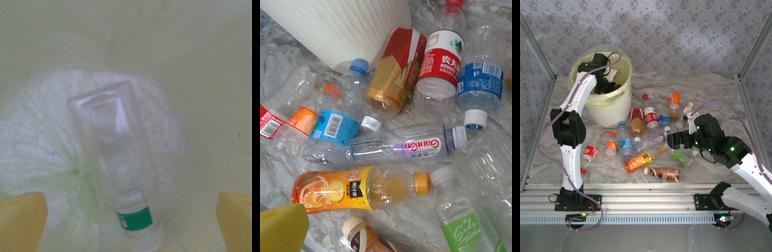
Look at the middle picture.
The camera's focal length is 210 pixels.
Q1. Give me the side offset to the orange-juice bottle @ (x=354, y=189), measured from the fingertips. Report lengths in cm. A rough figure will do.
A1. 7 cm to the left

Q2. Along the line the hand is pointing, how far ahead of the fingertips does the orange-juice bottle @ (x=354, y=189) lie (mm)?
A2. around 157 mm

